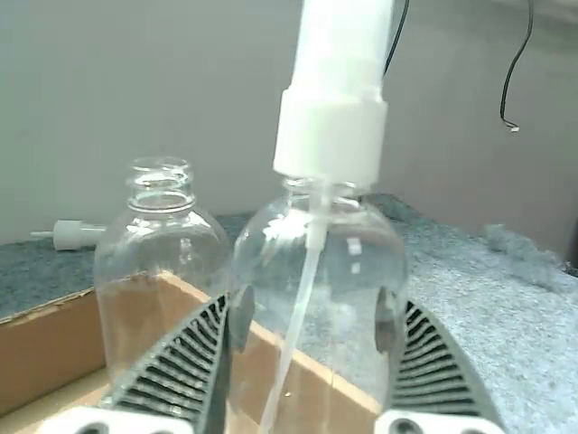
Depth to the spot at column 432, row 177, please.
Options: 54.5 cm | 116.5 cm
=> 54.5 cm
How far into the scene is the open bottle seen at column 161, row 258, counting from the camera?
Options: 55.1 cm | 12.1 cm | 25.8 cm | 5.7 cm
=> 12.1 cm
Which would the camera see as farther away: the spot at column 74, row 331 or the spot at column 101, row 30?
Options: the spot at column 74, row 331 | the spot at column 101, row 30
=> the spot at column 101, row 30
